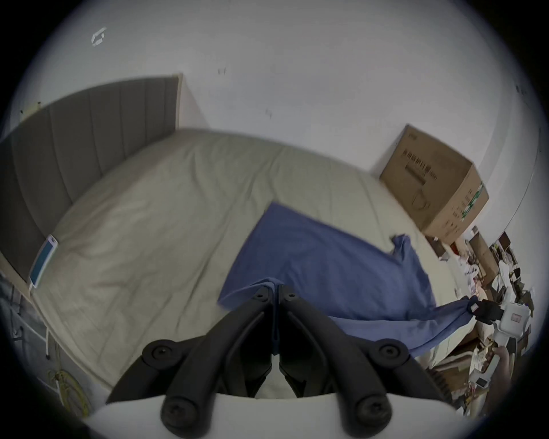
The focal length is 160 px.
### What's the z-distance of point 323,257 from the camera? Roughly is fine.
36 centimetres

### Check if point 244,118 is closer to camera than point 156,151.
No

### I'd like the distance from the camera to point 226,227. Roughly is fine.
36 centimetres

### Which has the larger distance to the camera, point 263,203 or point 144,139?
Point 144,139

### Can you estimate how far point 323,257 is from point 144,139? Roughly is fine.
90 centimetres

